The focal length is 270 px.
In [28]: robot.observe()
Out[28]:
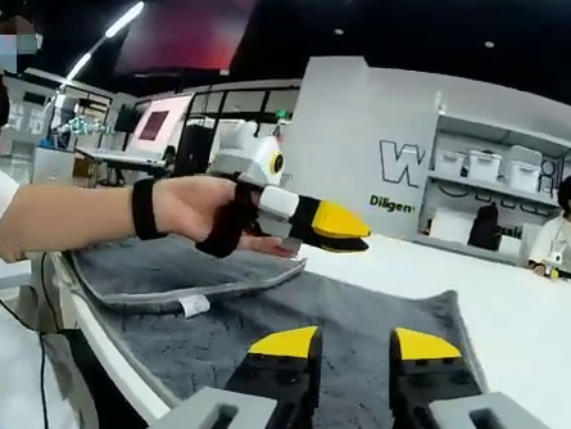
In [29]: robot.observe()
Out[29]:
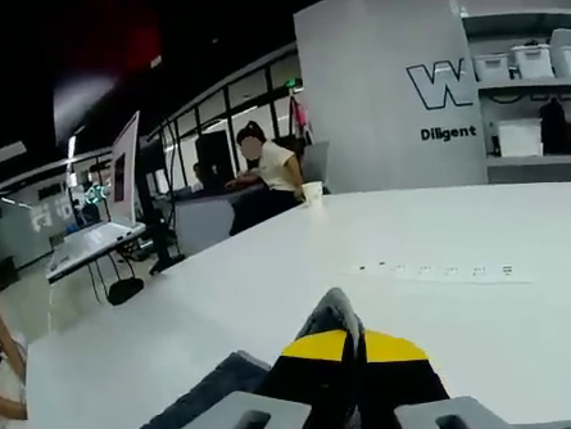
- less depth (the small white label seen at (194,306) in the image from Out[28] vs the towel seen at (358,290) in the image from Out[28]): the small white label
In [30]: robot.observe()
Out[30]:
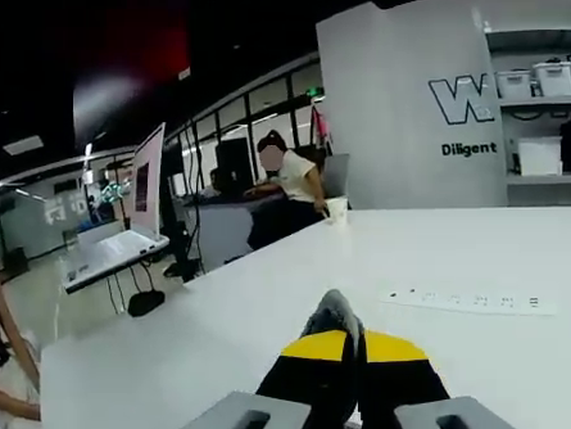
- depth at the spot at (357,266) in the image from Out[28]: 543 mm
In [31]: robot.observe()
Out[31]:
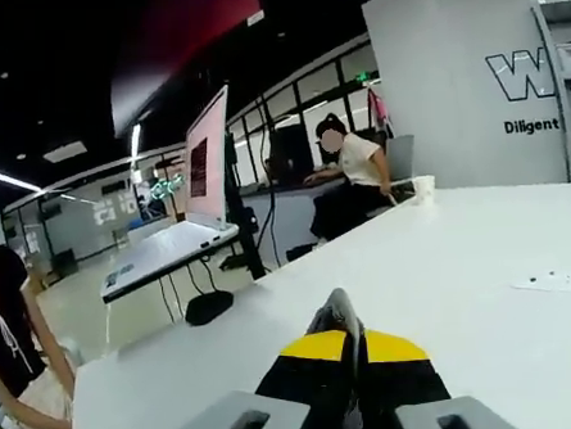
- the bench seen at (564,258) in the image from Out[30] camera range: 291 mm
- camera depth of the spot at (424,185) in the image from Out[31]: 726 mm
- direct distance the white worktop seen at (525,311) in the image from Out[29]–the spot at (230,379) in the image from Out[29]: 315 mm
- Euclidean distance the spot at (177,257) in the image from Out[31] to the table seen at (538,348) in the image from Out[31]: 473 mm
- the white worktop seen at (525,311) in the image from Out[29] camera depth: 190 mm
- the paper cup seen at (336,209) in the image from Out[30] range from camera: 910 mm
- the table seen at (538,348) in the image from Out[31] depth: 143 mm
